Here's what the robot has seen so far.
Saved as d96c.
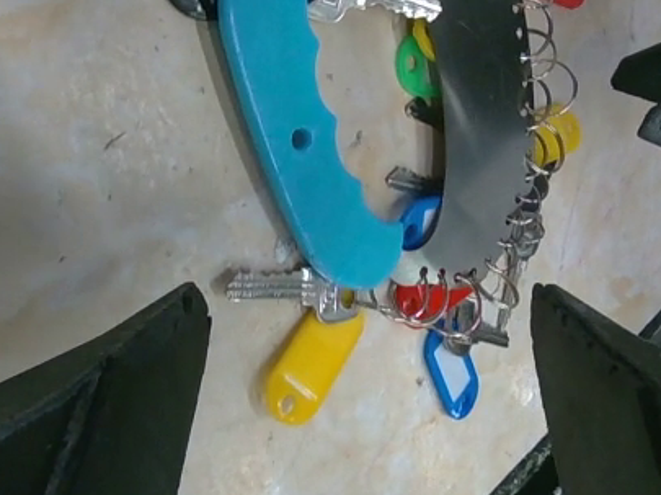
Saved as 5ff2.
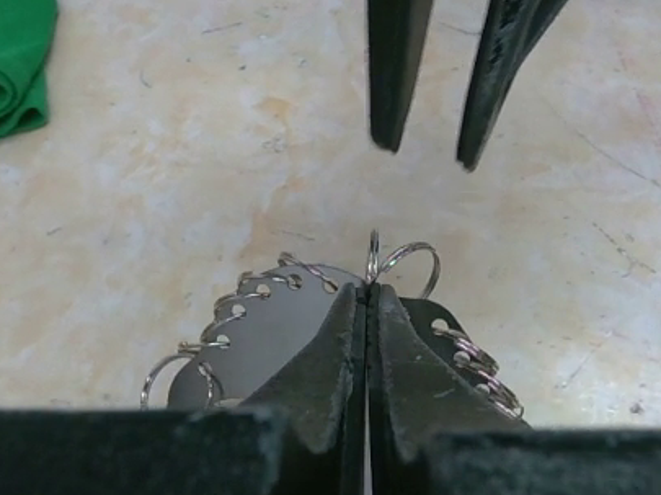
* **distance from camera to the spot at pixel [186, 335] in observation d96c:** 13 cm.
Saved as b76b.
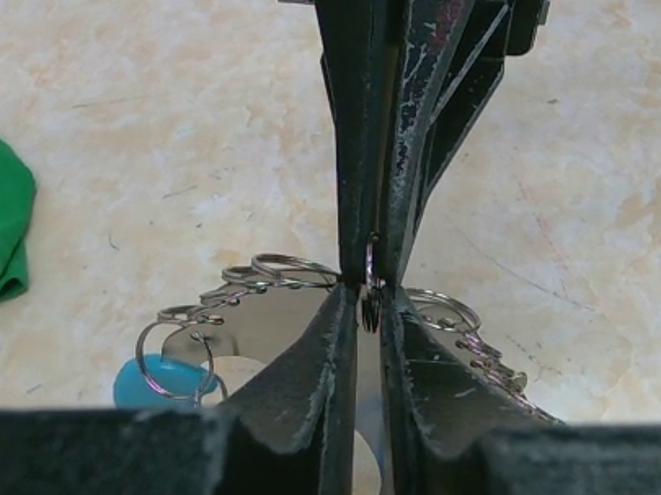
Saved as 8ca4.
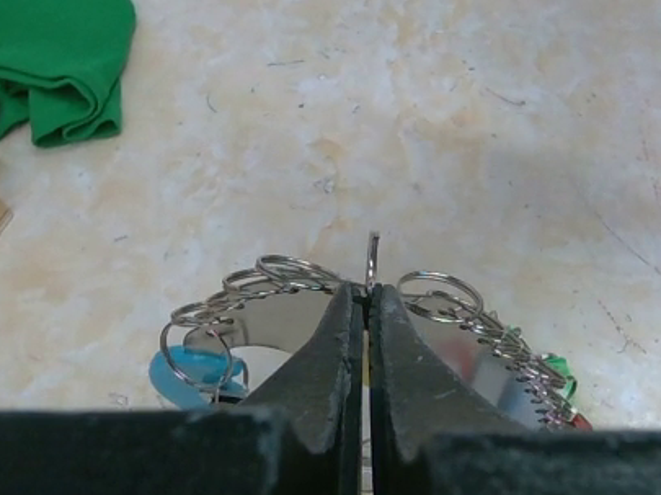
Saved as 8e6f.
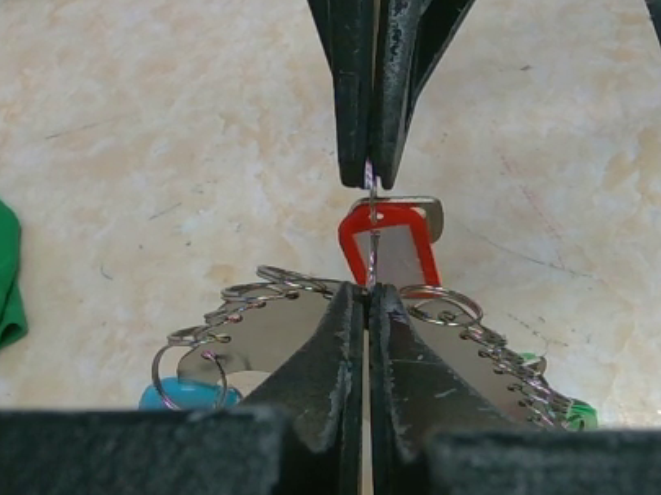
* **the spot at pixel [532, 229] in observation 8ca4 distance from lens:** 33 cm.
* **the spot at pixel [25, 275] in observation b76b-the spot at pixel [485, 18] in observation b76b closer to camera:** The spot at pixel [485, 18] in observation b76b.
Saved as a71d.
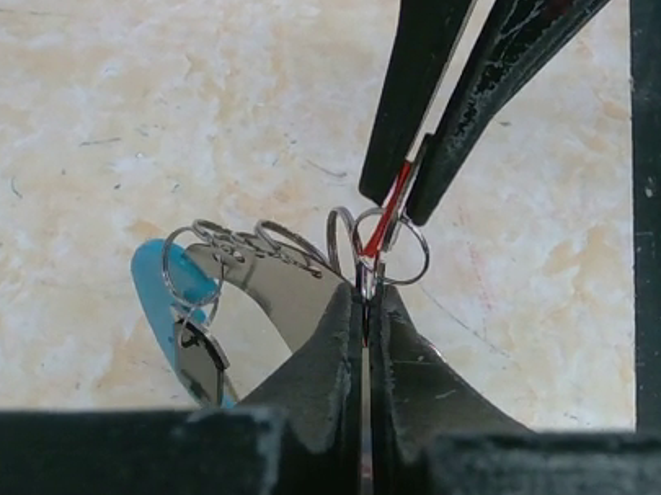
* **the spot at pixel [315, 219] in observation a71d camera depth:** 37 cm.
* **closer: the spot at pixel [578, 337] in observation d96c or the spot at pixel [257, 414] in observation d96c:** The spot at pixel [578, 337] in observation d96c.
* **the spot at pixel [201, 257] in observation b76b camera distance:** 40 cm.
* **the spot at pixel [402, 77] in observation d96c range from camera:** 21 cm.
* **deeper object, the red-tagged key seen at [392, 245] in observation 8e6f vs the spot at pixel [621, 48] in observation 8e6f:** The spot at pixel [621, 48] in observation 8e6f.
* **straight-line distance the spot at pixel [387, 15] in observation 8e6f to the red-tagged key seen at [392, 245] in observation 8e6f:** 6 cm.
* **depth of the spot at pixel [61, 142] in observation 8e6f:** 52 cm.
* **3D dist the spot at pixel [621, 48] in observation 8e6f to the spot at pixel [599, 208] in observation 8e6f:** 13 cm.
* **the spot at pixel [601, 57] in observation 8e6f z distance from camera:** 40 cm.
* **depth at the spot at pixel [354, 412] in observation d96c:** 23 cm.
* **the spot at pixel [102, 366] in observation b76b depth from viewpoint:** 36 cm.
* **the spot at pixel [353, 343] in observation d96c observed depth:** 21 cm.
